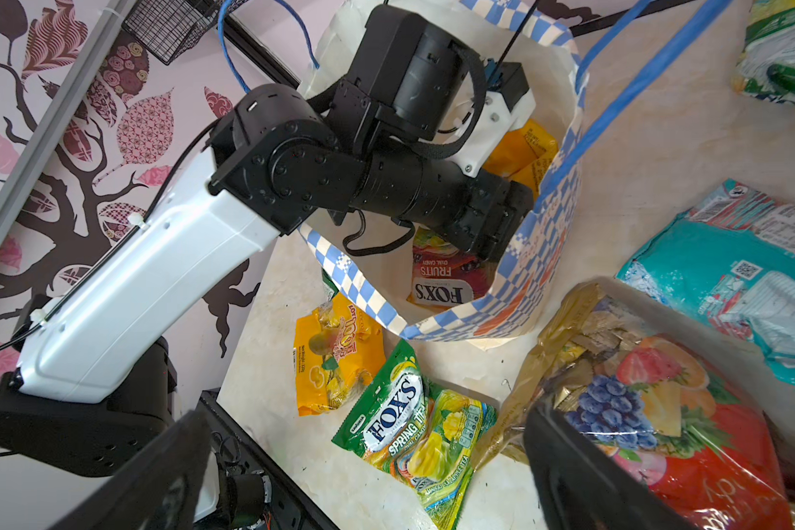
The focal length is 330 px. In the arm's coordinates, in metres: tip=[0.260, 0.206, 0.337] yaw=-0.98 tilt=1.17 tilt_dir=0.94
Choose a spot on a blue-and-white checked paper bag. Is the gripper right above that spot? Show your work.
Blue-and-white checked paper bag: at (481, 17)
Going straight down, the gripper lands at: (588, 461)
Gap right in the image ≈ 0.057 m (measured parallel to the ground, though from here the point appears left of the landing spot)
Gap up in the image ≈ 0.298 m
Image right, in the arm's axes = (cos(yaw), sin(yaw)) = (cos(-0.98), sin(-0.98)) = (0.557, -0.830)
Image up, in the arm's axes = (-sin(yaw), cos(yaw)) = (0.830, 0.557)
Move = gap right · image right + gap up · image up = 0.057 · (0.557, -0.830) + 0.298 · (0.830, 0.557) = (0.279, 0.119) m
Target = tip + move = (0.260, 0.206) + (0.279, 0.119) = (0.539, 0.325) m
Distance to move = √(0.279² + 0.119²) = 0.303 m
Lined up (within 0.02 m)? 0.303 ≥ 0.02, so no
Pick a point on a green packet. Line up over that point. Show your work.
Green packet: at (413, 427)
Going straight down, the gripper lands at: (588, 461)
Gap right in the image ≈ -0.166 m
Gap up in the image ≈ 0.033 m
Image right, in the arm's axes = (cos(yaw), sin(yaw)) = (cos(-0.98), sin(-0.98)) = (0.557, -0.830)
Image up, in the arm's axes = (-sin(yaw), cos(yaw)) = (0.830, 0.557)
Move = gap right · image right + gap up · image up = -0.166 · (0.557, -0.830) + 0.033 · (0.830, 0.557) = (-0.065, 0.156) m
Target = tip + move = (0.260, 0.206) + (-0.065, 0.156) = (0.195, 0.362) m
Distance to move = √((-0.065)² + 0.156²) = 0.169 m
Already lined up (within 0.02 m)? 0.169 ≥ 0.02, so no
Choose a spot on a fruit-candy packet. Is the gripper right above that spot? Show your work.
Fruit-candy packet: at (338, 336)
Going straight down, the gripper lands at: (588, 461)
Gap right in the image ≈ -0.263 m
Gap up in the image ≈ 0.146 m
Image right, in the arm's axes = (cos(yaw), sin(yaw)) = (cos(-0.98), sin(-0.98)) = (0.557, -0.830)
Image up, in the arm's axes = (-sin(yaw), cos(yaw)) = (0.830, 0.557)
Move = gap right · image right + gap up · image up = -0.263 · (0.557, -0.830) + 0.146 · (0.830, 0.557) = (-0.025, 0.300) m
Target = tip + move = (0.260, 0.206) + (-0.025, 0.300) = (0.235, 0.506) m
Distance to move = √((-0.025)² + 0.300²) = 0.301 m
Lined up (within 0.02 m)? 0.301 ≥ 0.02, so no
